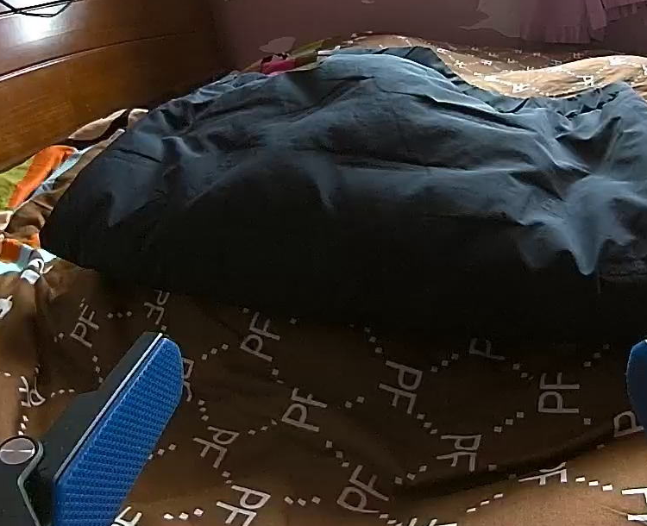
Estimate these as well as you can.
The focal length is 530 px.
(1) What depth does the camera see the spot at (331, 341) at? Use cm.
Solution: 36.9 cm.
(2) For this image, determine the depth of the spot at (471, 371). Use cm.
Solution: 34.1 cm.
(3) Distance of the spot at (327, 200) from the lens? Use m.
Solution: 0.323 m.
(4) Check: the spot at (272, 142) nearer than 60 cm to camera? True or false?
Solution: True.
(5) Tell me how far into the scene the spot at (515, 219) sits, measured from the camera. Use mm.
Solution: 288 mm.
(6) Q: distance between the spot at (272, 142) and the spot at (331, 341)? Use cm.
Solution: 14.5 cm.
